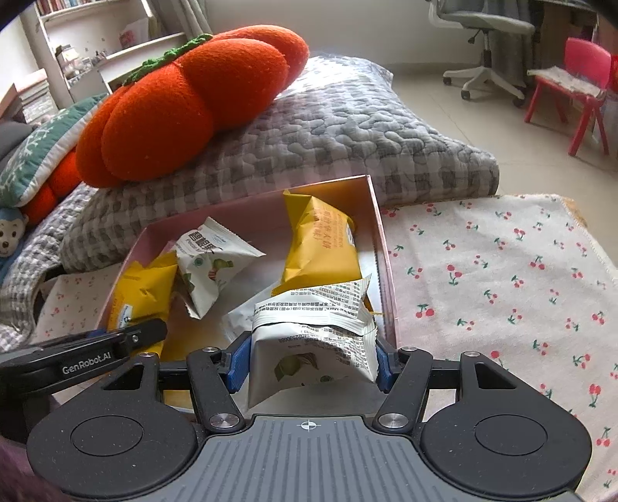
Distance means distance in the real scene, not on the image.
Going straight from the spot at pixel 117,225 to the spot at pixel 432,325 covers 38 cm.
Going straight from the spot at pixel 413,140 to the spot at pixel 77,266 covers 50 cm.
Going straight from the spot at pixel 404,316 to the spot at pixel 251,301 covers 11 cm.
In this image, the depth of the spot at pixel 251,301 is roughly 21 cm.
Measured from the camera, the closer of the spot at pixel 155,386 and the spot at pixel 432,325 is the spot at pixel 155,386.
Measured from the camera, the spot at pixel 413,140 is 26 cm away.
